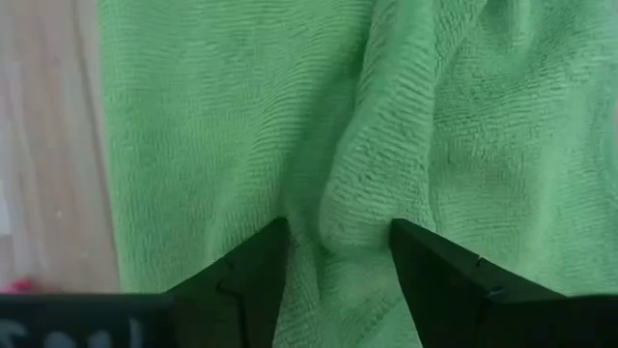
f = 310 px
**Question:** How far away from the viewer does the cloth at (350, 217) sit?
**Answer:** 101 mm, roughly.

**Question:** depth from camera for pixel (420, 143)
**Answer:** I'd estimate 102 mm.

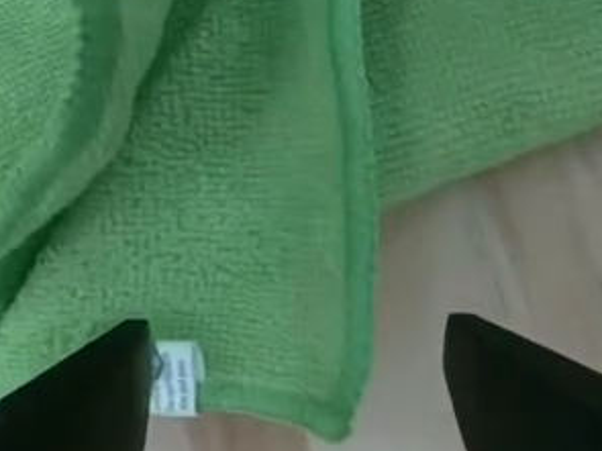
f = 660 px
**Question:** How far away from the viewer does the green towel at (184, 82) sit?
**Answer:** 129 mm, roughly.

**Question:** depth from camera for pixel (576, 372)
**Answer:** I'd estimate 86 mm.

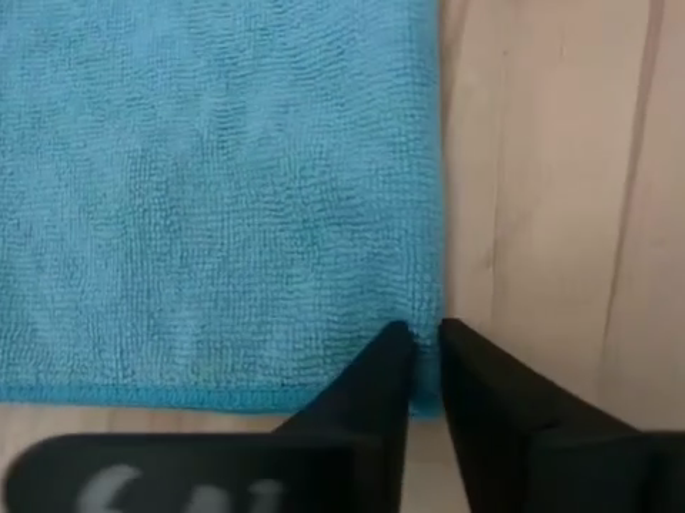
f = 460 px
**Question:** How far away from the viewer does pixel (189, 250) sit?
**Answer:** 116 mm, roughly.

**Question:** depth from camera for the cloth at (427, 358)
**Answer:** I'd estimate 97 mm.

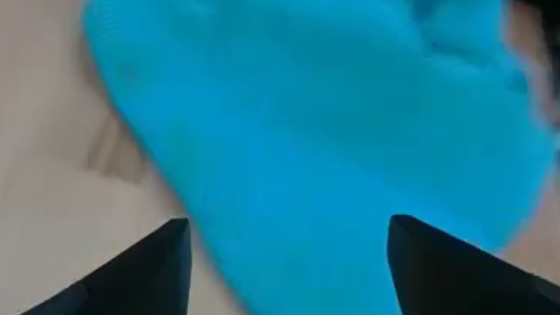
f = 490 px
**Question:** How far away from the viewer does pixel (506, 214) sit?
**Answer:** 242 mm, roughly.

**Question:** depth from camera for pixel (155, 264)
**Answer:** I'd estimate 79 mm.

